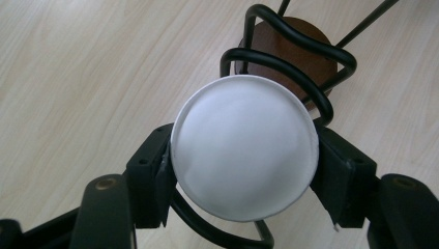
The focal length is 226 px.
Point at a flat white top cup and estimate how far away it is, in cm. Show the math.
Location: (243, 148)
Opposite edges: (178, 181), (308, 115)
Size in pixels = √((308 - 178)² + (181 - 115)²) = 146 px
Real size ≈ 5.4 cm
Depth = focal length × real size / size in pixels = 226 × 5.4 / 146 = 8.4 cm
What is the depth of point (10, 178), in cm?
23.3
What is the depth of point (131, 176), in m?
0.069
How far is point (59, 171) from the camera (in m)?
0.234
